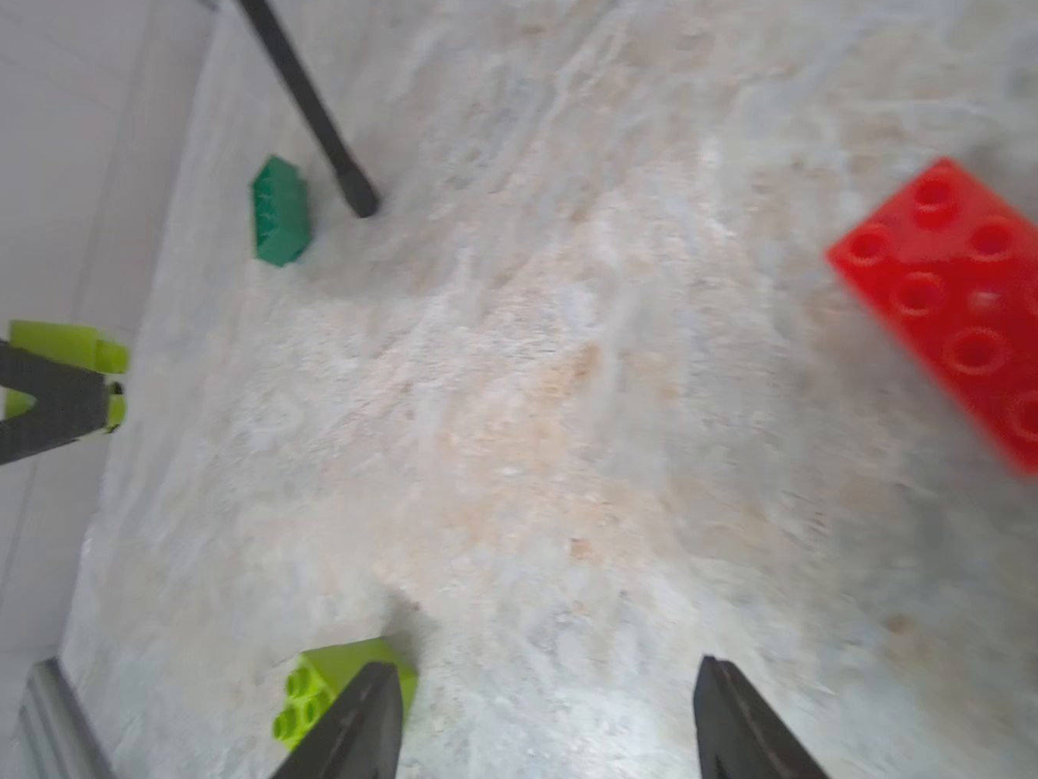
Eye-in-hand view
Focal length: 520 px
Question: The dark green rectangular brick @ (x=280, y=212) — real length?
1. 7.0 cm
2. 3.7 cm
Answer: 1.

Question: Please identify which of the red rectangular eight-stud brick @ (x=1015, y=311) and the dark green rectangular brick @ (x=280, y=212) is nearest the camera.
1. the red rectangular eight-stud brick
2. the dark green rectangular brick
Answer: 1.

